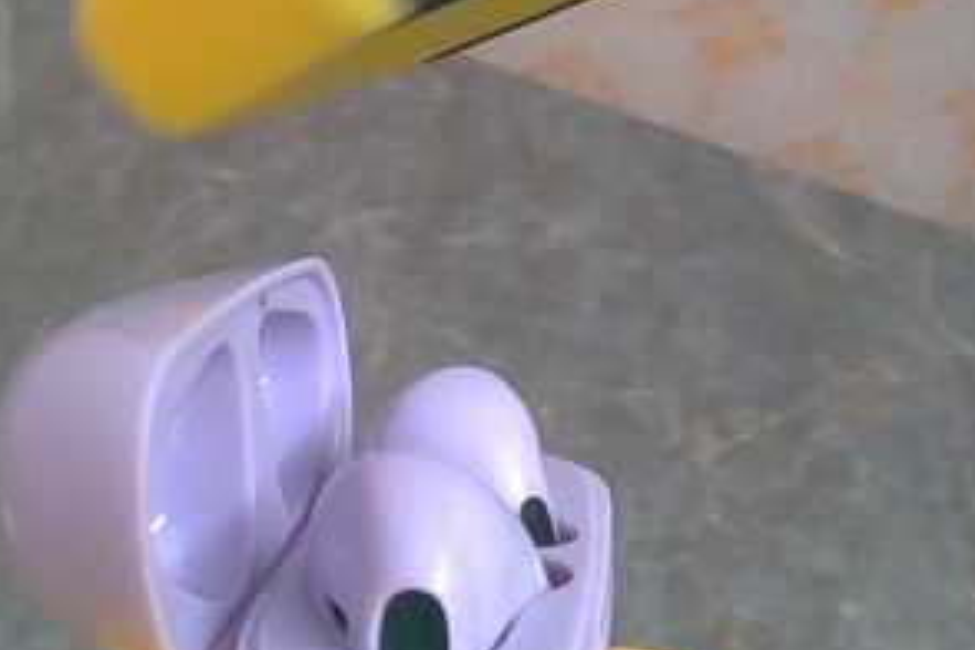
hey, in this photo is the lilac charging case at (174, 432) on the left or right side of the lilac earbud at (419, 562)?
Left

Suppose the fingers open to 30 millimetres. Is the lilac earbud narrow enough to slip between them? Yes or no?
Yes

